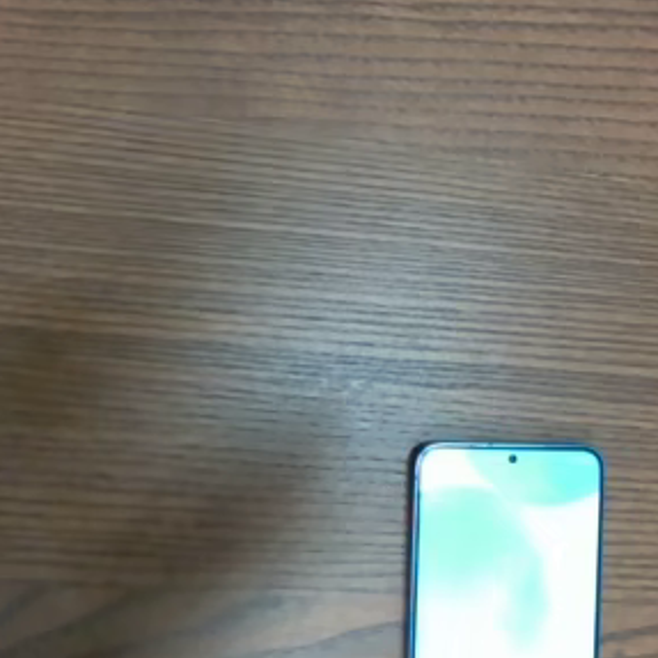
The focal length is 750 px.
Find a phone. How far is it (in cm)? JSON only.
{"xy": [507, 496], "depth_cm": 28.0}
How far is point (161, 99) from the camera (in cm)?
26.6
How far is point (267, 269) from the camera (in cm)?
27.4
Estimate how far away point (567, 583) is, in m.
0.284
